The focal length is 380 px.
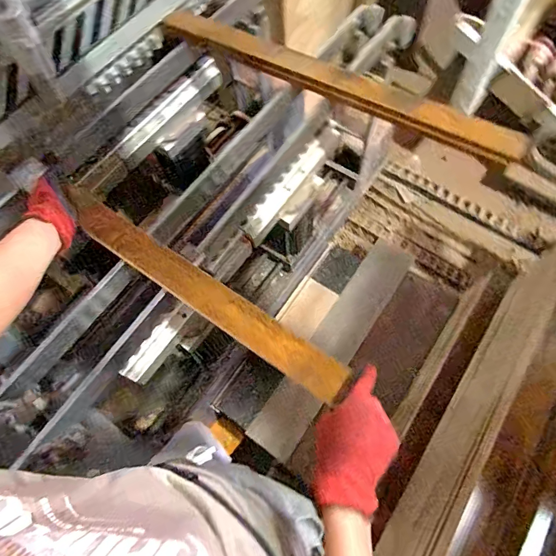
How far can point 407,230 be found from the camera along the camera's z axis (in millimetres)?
1513

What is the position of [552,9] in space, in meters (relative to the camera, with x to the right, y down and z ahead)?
(1.102, -1.076, 1.535)

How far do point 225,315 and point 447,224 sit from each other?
1250 mm

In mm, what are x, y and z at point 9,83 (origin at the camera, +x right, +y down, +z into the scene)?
(-423, -307, 602)

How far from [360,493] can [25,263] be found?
0.471m

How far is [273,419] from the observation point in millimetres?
1080

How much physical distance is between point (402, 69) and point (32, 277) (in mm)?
1785

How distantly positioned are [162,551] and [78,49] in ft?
2.548

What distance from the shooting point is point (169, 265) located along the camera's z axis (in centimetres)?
58.2

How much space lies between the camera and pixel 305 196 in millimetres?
860

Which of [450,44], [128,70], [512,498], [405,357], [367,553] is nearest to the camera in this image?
[367,553]

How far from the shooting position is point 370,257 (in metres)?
1.239

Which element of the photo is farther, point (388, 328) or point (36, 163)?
point (388, 328)

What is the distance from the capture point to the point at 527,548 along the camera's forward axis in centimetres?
51.7

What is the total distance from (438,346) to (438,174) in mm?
990

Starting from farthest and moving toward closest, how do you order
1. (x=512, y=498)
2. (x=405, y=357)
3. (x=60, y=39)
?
(x=405, y=357) > (x=60, y=39) > (x=512, y=498)

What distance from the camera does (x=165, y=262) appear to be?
583mm

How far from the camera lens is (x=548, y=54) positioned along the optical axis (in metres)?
1.479

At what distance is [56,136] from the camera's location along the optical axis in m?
0.724

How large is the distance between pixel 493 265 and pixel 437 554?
3.520 feet

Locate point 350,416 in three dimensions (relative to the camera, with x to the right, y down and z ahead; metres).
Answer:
(0.085, 0.163, 0.448)

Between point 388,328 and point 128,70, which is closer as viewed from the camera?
point 128,70
